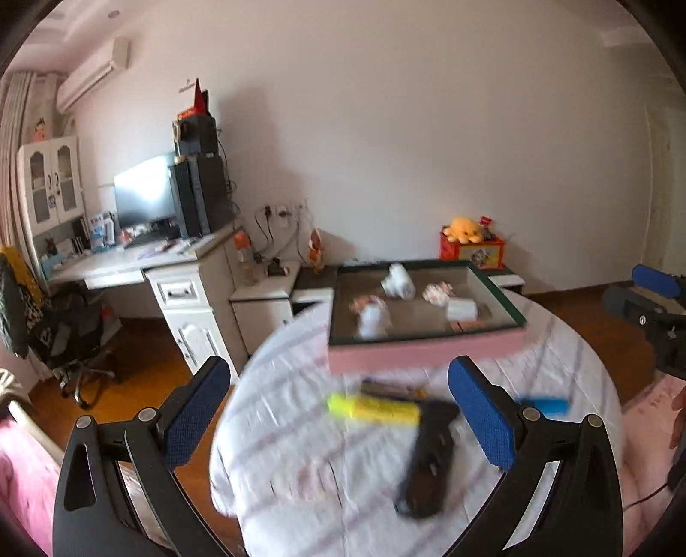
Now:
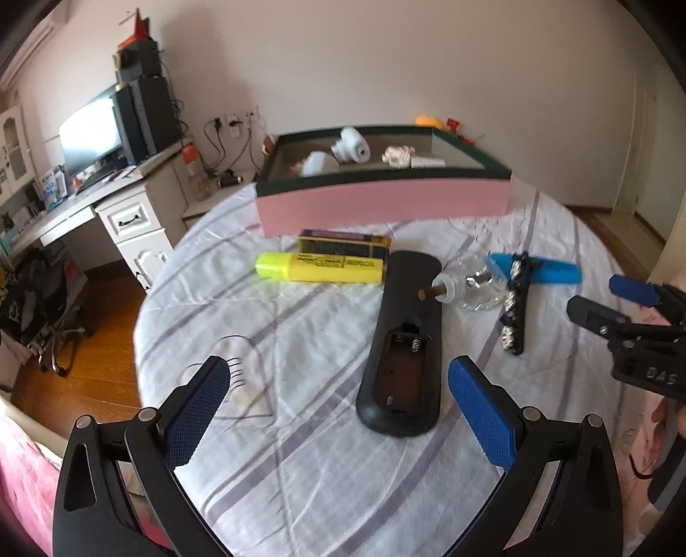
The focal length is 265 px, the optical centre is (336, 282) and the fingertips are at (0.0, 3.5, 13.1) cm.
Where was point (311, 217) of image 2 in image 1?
[369, 366]
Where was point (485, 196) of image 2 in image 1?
[503, 343]
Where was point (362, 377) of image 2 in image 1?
[400, 487]
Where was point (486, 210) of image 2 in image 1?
[503, 353]
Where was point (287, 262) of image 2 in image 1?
[351, 406]
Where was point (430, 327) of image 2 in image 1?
[444, 457]
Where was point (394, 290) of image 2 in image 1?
[425, 431]
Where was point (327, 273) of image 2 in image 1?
[380, 416]
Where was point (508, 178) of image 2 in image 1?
[524, 328]
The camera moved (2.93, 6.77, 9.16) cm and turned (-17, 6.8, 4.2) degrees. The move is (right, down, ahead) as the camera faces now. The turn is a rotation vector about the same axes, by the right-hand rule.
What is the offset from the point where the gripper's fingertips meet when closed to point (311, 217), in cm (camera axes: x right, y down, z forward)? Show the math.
Match in image 1: (369, 366)
Lens distortion: too large to triangulate
Estimated depth ≈ 25.0 cm
Right of the camera = (x - centre x) * depth / focal length = (311 - 336) * 25.0 / 265 = -2.4 cm
Down from the camera = (y - centre y) * depth / focal length = (217 - 282) * 25.0 / 265 = -6.1 cm
Offset = (right, down, depth) - fingertips = (-2.4, -6.1, 25.0) - (0.0, 3.5, 13.1) = (-2.4, -9.6, 11.9) cm
Between the fingers? no
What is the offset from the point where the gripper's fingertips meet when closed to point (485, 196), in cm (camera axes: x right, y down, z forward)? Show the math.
Match in image 1: (503, 343)
Lens distortion: too large to triangulate
Estimated depth ≈ 24.5 cm
Right of the camera ≈ 16.4 cm
Down from the camera ≈ -9.4 cm
Offset = (right, down, depth) - fingertips = (16.4, -9.4, 24.5) - (0.0, 3.5, 13.1) = (16.4, -12.9, 11.4) cm
Between the fingers? no
